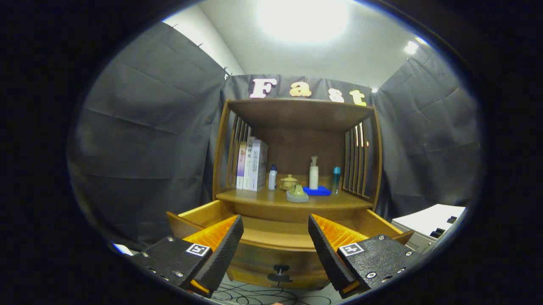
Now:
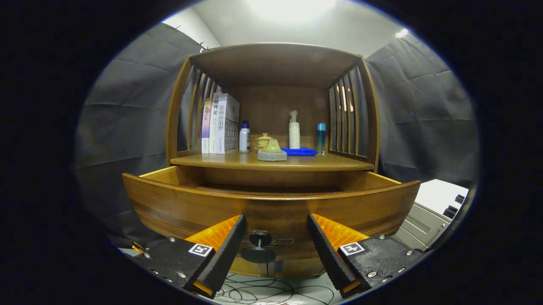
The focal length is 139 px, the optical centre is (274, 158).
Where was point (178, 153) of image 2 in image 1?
[221, 190]
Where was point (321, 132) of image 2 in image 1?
[336, 175]
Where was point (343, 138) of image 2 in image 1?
[354, 179]
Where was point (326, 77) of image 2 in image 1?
[343, 124]
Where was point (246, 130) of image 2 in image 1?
[274, 172]
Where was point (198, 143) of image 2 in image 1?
[234, 180]
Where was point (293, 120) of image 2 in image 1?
[314, 164]
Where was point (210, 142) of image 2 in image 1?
[244, 180]
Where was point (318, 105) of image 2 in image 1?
[335, 148]
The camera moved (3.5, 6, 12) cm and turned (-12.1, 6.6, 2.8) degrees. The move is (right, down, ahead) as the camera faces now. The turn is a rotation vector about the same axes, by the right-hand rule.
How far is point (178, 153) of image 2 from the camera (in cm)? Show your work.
Match in image 1: (221, 190)
Lens distortion: too large to triangulate
Estimated depth ≈ 32.9 cm
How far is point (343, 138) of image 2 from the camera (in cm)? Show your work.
Match in image 1: (354, 179)
Lens distortion: too large to triangulate
Estimated depth ≈ 46.8 cm
